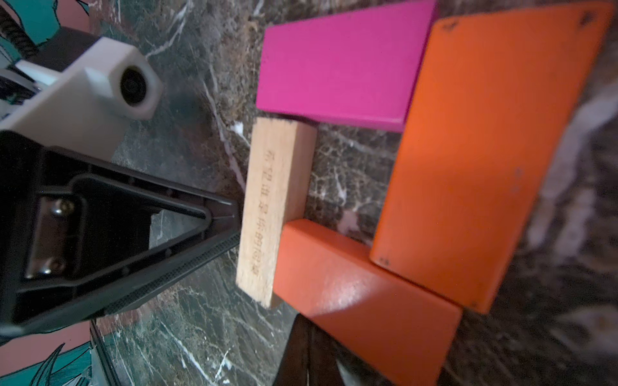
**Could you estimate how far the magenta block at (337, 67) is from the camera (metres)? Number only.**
0.068

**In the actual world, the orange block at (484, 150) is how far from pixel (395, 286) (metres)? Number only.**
0.038

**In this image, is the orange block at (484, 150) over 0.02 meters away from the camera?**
yes

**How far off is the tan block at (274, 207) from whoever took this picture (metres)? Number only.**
0.089

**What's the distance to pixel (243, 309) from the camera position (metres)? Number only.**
0.129

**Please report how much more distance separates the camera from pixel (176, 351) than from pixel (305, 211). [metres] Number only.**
0.094

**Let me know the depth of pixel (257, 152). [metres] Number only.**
0.092

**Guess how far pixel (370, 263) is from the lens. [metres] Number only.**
0.066

